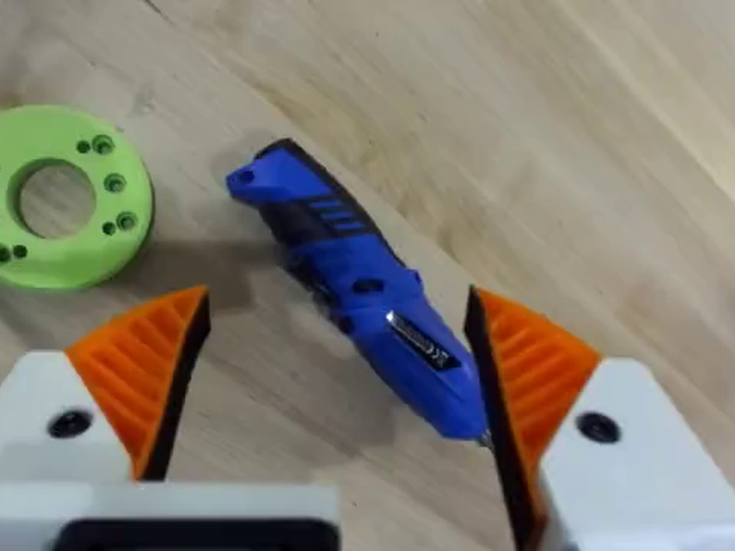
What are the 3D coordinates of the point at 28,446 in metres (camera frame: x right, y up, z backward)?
(-0.067, -0.034, -0.107)

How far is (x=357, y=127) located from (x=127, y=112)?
11.2 cm

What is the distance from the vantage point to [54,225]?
230 millimetres

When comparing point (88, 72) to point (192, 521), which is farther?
point (88, 72)

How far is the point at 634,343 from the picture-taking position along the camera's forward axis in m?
0.352

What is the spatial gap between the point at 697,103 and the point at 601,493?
0.340 m

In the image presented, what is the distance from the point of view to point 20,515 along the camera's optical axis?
0.292 ft

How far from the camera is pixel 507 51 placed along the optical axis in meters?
0.316

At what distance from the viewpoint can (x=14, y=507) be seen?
91 mm

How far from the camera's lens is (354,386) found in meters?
0.298

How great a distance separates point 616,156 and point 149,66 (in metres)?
0.267

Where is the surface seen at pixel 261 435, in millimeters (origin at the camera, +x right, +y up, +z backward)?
(-54, -81, -281)

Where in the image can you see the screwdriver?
[365,291]

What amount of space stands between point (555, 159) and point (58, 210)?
262 mm

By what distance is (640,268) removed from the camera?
353 mm

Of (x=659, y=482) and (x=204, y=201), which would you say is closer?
(x=659, y=482)

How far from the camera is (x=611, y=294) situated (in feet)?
1.136

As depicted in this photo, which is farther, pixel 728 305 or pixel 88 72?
pixel 728 305
